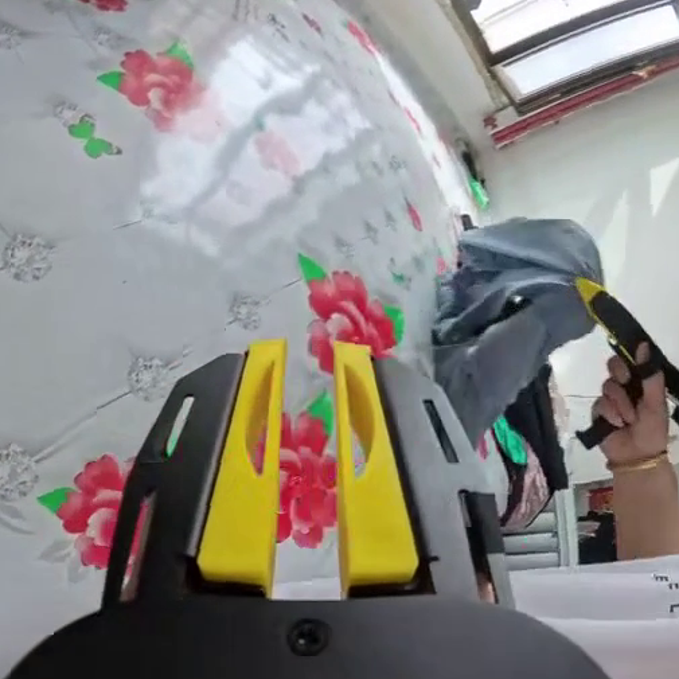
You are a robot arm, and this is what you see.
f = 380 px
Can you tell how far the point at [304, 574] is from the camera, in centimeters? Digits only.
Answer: 31.8
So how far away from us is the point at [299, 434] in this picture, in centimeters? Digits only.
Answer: 37.9
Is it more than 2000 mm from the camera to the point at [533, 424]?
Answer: No.
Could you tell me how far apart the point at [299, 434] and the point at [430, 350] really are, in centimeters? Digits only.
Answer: 43.5
